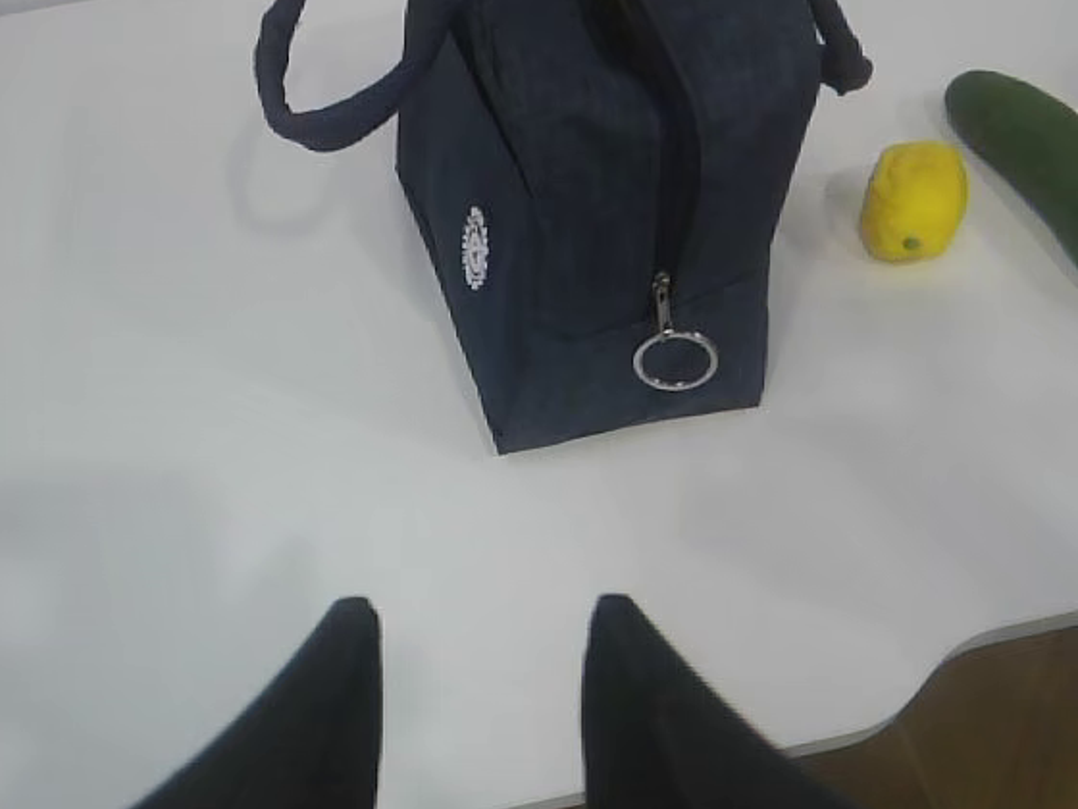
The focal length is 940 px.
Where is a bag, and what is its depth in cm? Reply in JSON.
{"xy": [601, 135], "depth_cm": 30.7}
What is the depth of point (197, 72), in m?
0.653
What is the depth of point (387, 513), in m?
0.426
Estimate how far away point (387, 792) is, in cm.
35.4
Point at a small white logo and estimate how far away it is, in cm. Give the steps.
Location: (476, 228)
Endpoints: (475, 207), (475, 289)
Apparent size = 289 − 207 = 82 px
Real size ≈ 3.7 cm
Distance = focal length × real size ÷ apparent size = 940 × 3.7 ÷ 82 = 42.4 cm
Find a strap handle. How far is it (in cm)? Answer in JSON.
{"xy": [339, 126], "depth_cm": 36.7}
